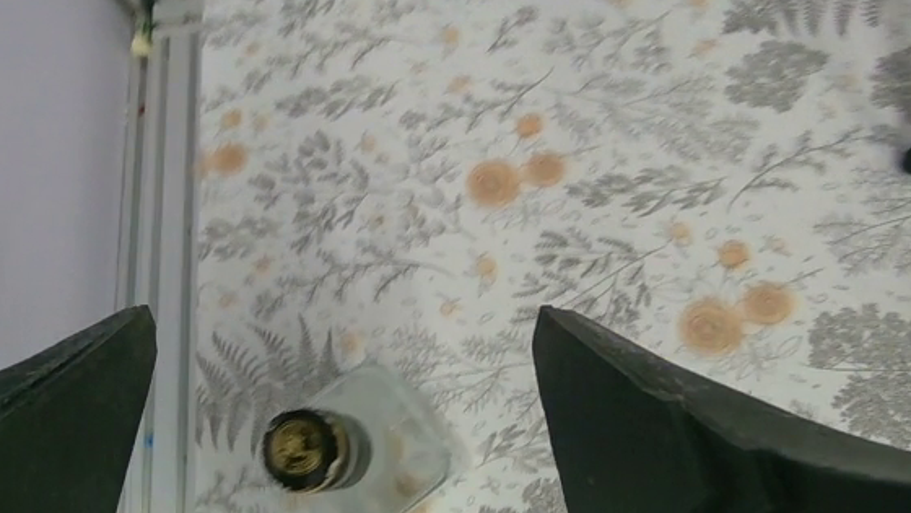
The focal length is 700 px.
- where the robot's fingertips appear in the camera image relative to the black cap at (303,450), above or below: Above
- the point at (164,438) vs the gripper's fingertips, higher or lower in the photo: Lower
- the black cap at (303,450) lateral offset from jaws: Left: 1.4 cm
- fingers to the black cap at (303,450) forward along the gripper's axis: 1.2 cm
